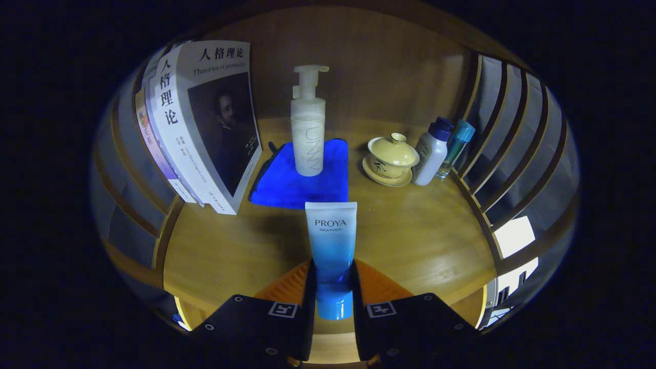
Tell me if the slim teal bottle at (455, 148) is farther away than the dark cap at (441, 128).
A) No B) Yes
B
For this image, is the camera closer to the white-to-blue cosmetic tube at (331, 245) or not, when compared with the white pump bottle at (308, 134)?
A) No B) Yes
B
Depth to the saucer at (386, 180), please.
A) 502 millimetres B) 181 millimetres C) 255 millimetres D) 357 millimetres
C
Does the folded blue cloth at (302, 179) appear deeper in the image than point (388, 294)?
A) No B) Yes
B
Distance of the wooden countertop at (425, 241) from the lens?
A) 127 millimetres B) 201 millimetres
B
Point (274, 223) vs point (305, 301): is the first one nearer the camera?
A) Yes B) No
B
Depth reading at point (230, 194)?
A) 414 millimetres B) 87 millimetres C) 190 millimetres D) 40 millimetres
C
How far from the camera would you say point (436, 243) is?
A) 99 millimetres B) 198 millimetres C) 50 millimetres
B
